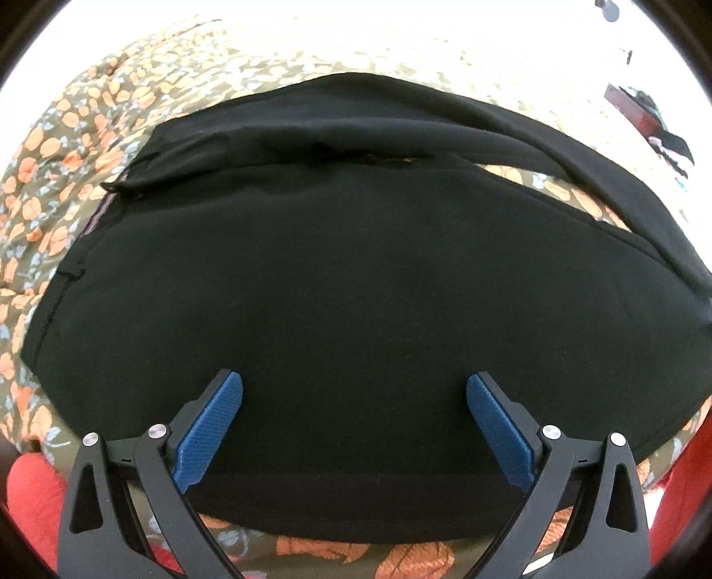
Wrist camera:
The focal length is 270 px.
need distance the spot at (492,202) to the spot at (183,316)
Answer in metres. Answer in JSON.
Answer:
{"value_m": 0.197}
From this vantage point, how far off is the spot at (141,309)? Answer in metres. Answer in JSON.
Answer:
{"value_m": 0.130}
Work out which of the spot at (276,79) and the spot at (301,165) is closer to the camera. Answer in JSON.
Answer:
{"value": "spot at (301,165)"}
